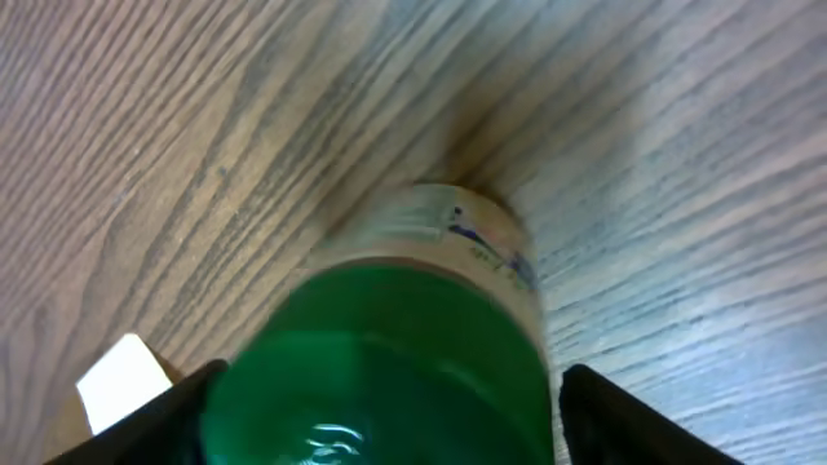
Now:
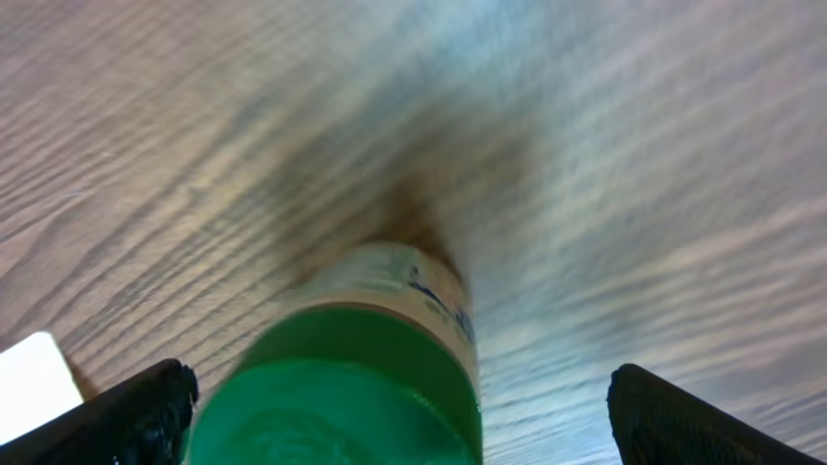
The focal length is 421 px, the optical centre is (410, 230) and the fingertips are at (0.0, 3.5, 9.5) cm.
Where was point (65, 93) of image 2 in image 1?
[84, 96]
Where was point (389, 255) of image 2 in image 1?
[426, 197]
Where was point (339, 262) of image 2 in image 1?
[369, 213]
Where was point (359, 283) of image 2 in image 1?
[387, 233]
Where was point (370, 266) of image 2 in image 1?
[402, 212]
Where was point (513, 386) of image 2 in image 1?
[610, 331]
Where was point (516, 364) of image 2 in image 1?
[611, 305]
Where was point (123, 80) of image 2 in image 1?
[131, 68]
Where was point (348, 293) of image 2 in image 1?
[374, 247]
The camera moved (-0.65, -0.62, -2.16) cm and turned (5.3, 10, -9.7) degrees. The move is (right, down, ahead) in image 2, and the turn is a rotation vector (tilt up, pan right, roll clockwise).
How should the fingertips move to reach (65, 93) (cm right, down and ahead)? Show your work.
Same point in image 1: (84, 96)
Lens distortion: small
With the camera's turn undone = (84, 96) rotated by (-5.3, -10, 9.7) degrees = (-8, 54)
Shift in x = -8 − 65 = -73 px
Pixels from centre = -8 − 410 = -418 px
Depth = (focal length × move right − pixels from centre × move ahead) / shift = (421 × (-0.65) − (-418) × (-2.16)) / (-73) = (-273.65 − 902.88) / (-73) = -1176.53 / (-73) = 16.1 cm
Right of the camera ≈ -13.4 cm
Down from the camera ≈ -5.4 cm
From the fingertips = (right, down, depth) − fingertips = (-13.4, -5.4, 16.1) − (0.0, 3.5, 9.5) = (-13.4, -8.9, 6.6) cm
Would closing now pinch that exact spot? no
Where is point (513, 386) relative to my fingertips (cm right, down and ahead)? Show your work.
Same point in image 1: (610, 331)
Lens distortion: small
With the camera's turn undone = (610, 331) rotated by (-5.3, -10, 9.7) degrees = (509, 391)
Shift in y = 391 − 386 = 5 px, too small to triangulate
Depth ≈ 17.2 cm
Right of the camera = (x − centre x) × depth / focal length = (513 − 410) × 17.2 / 421 = 4.2 cm
Down from the camera = (y − centre y) × depth / focal length = (386 − 230) × 17.2 / 421 = 6.4 cm
From the fingertips = (right, down, depth) − fingertips = (4.2, 6.4, 17.2) − (0.0, 3.5, 9.5) = (4.2, 2.9, 7.7) cm
Would closing now pinch that exact spot? no
